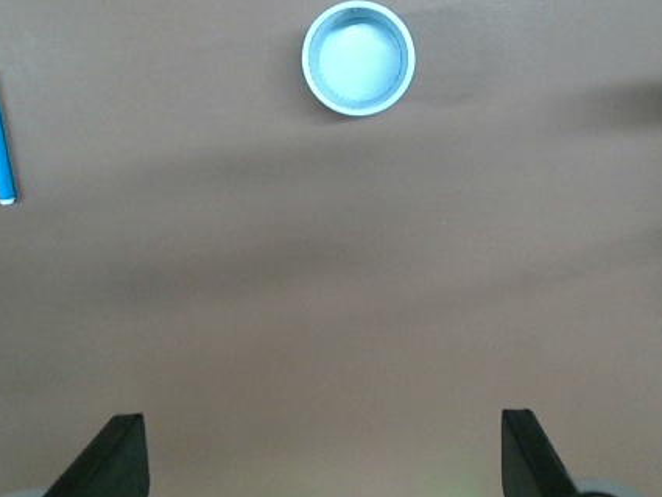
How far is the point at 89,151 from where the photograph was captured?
0.61m

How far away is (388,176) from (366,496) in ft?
1.24

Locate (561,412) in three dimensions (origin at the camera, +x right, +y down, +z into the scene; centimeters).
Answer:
(25.4, 18.0, 66.4)

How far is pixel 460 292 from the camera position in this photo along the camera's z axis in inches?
24.70

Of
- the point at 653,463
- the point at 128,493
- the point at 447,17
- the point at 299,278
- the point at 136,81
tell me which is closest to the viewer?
the point at 128,493

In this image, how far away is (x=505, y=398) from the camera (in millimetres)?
663

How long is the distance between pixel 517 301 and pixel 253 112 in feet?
1.09

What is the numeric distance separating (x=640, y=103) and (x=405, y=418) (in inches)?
16.15

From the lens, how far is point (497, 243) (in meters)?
0.61

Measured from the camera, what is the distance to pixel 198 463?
0.72 meters

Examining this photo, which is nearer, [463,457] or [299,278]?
[299,278]

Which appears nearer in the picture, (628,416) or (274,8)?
(274,8)

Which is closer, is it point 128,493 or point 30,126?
point 128,493

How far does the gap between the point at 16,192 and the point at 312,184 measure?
0.30 m

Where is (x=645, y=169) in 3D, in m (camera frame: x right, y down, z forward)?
(0.311, -0.078, 0.573)

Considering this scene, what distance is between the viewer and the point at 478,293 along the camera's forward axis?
0.63 meters

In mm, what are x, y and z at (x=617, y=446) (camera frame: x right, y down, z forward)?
(322, 222, 674)

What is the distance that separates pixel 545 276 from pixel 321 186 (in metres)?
0.25

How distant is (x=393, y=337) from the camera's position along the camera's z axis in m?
0.65

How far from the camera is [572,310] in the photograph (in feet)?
2.05

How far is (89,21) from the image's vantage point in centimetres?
56.6

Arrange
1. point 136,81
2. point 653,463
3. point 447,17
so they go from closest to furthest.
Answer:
point 447,17 < point 136,81 < point 653,463

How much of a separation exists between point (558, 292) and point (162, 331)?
421 millimetres
